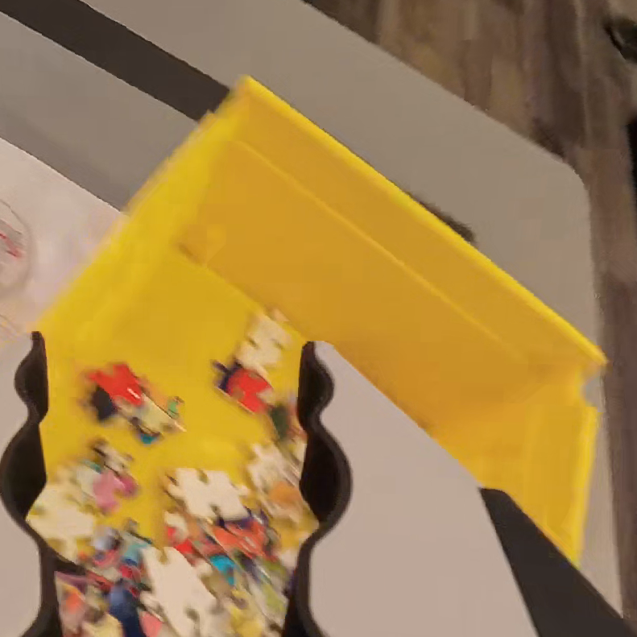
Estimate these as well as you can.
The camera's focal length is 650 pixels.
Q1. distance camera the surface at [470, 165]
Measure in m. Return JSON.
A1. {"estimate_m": 0.579}

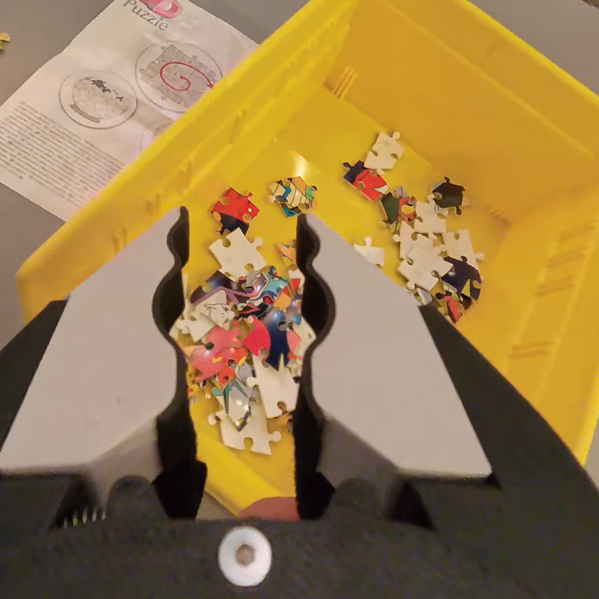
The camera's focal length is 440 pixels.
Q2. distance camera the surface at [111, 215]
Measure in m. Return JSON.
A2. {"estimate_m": 0.165}

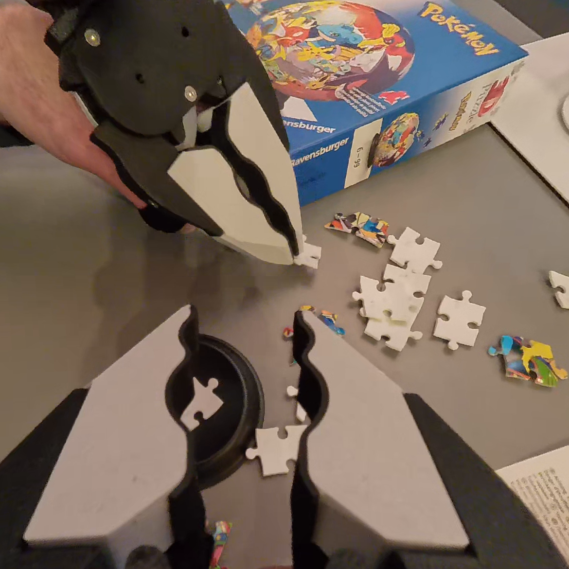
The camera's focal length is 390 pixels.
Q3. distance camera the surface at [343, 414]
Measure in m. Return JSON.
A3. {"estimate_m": 0.085}

